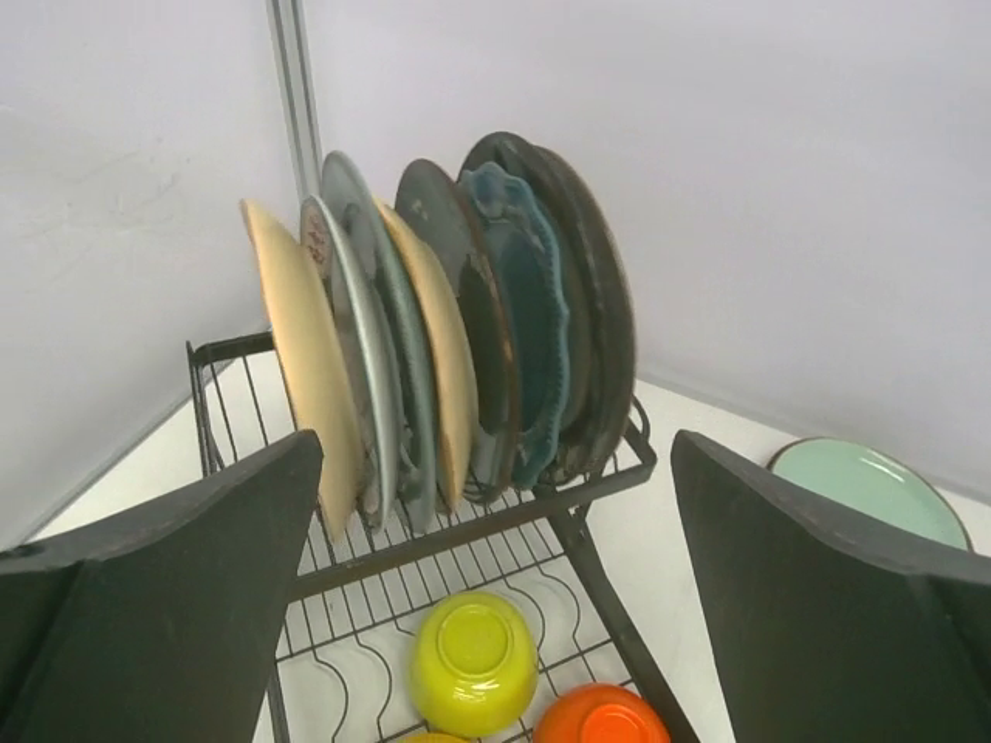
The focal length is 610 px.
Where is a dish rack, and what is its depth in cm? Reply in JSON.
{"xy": [524, 548], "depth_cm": 59.7}
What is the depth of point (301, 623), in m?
0.533
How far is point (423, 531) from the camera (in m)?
0.335
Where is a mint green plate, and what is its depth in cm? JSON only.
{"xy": [855, 475], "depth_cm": 69.9}
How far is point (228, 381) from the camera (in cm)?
75.0
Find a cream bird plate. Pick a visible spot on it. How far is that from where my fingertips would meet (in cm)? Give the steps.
Where the fingertips would meet: pixel (491, 450), depth: about 14.9 cm
Cream bird plate: pixel (304, 333), depth: about 27.4 cm
Ahead = object depth - fingertip depth = 27.4 - 14.9 = 12.5 cm
Right of the fingertips: about -8.6 cm
Down from the fingertips: about -3.8 cm
Straight-line distance = sqrt(ahead^2 + right^2 + down^2) = sqrt(12.5^2 + (-8.6)^2 + (-3.8)^2) = 15.6 cm
